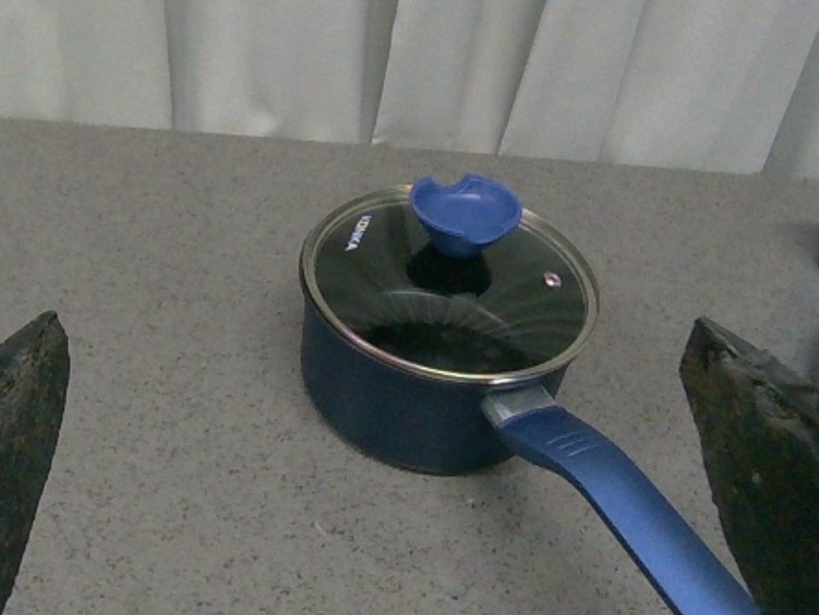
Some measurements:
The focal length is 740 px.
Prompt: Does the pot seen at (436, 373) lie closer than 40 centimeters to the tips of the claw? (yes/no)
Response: yes

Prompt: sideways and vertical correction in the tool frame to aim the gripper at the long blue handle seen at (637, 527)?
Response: right: 4.7 inches; down: 7.2 inches

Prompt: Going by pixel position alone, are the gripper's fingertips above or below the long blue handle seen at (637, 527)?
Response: above

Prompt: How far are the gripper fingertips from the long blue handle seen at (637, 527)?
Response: 9.5 inches

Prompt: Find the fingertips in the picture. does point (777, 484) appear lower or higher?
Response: lower

